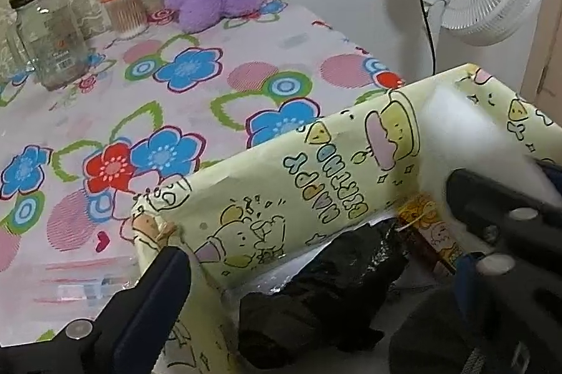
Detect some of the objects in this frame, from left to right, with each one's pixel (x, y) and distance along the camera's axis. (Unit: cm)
1. clear plastic package: [81, 288], 22.2 cm
2. black plastic bag: [334, 300], 17.1 cm

